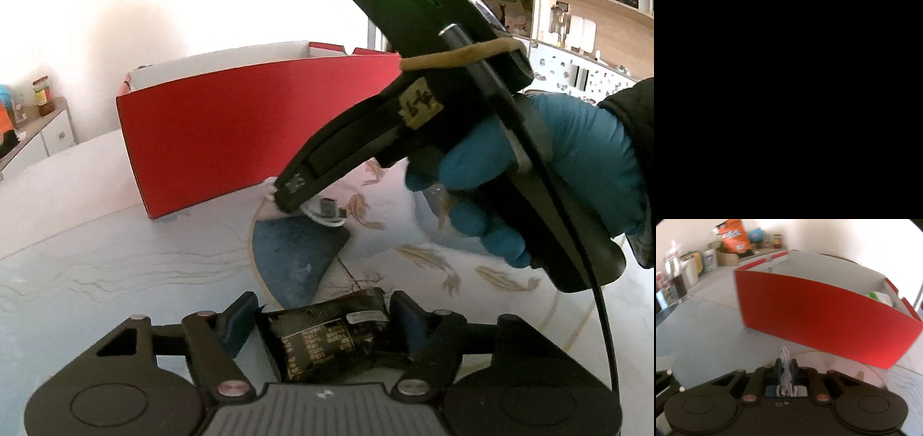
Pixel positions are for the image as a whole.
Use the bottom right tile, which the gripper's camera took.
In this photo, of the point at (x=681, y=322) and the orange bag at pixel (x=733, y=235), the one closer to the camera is the point at (x=681, y=322).
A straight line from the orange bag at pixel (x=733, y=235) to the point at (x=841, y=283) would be 606 millimeters long.
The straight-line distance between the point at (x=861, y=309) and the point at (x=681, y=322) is 363 millimeters.
